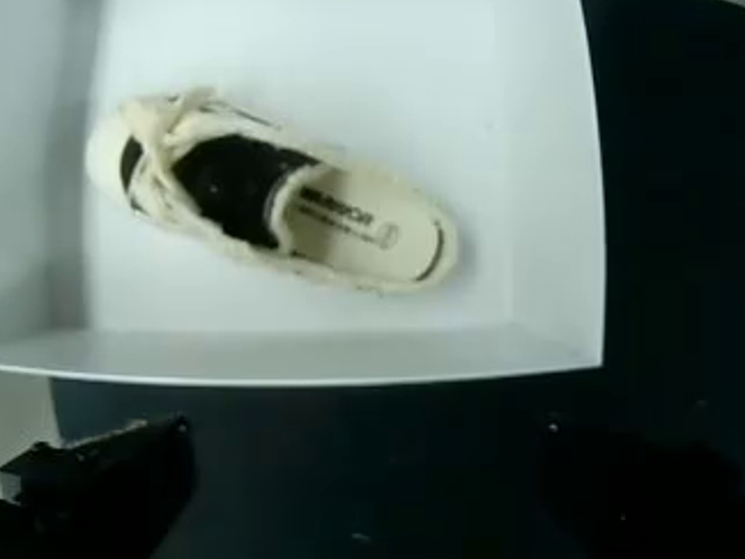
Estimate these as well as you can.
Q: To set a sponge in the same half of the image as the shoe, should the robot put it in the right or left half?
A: Left.
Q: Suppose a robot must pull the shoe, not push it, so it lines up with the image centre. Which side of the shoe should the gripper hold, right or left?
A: Right.
